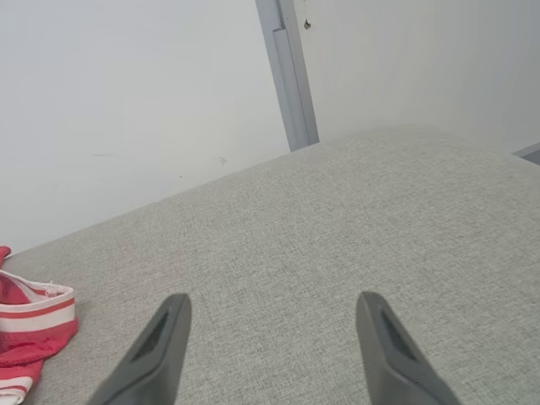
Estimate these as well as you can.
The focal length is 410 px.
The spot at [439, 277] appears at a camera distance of 22.6 centimetres.
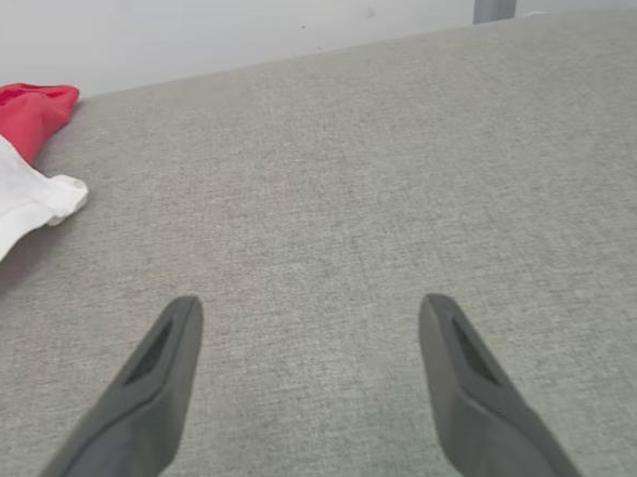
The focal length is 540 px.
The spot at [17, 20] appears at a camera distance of 43.3 centimetres.
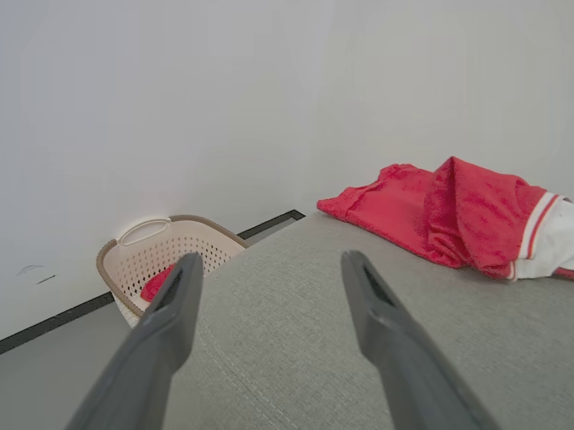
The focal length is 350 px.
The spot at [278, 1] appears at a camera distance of 69.8 centimetres.
